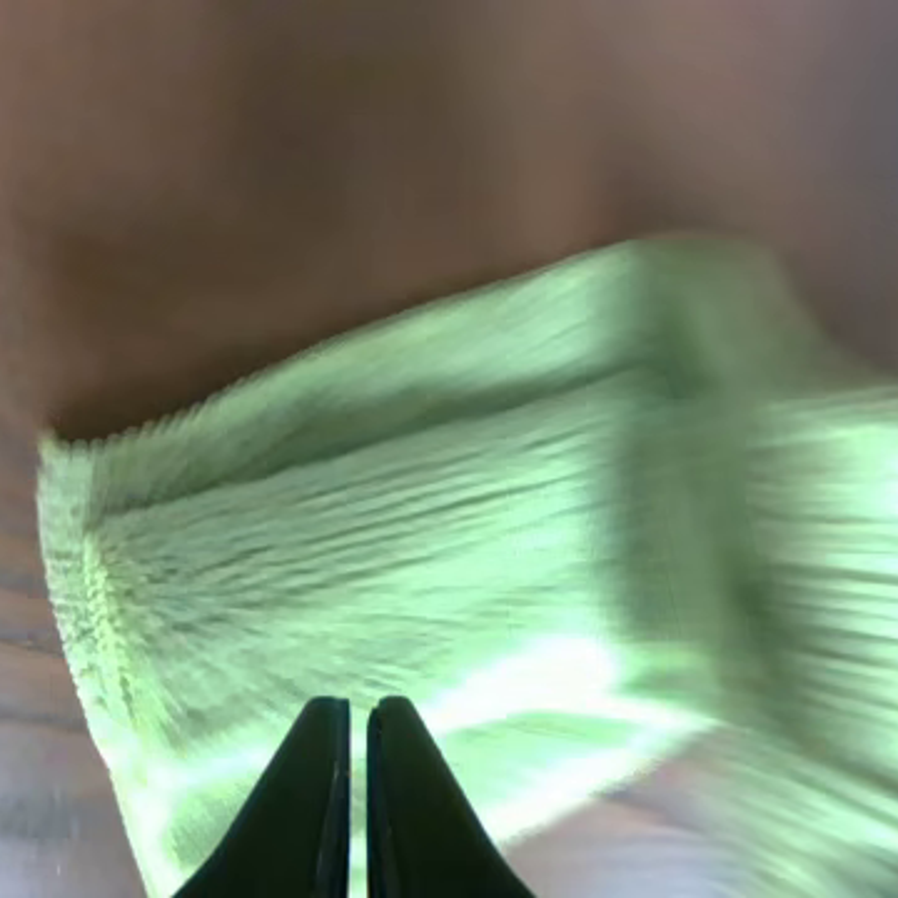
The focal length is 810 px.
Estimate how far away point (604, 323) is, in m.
0.191
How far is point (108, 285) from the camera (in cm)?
14.3
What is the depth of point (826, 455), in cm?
23.0
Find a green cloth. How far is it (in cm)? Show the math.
Pixel: (577, 515)
Endpoints: (591, 793), (593, 252)
Size in the image = √((593 - 591)² + (793 - 252)²) = 541 px
Physical size ≈ 13.5 cm
Distance = focal length × physical size / size in the image = 810 × 13.5 / 541 = 20.2 cm
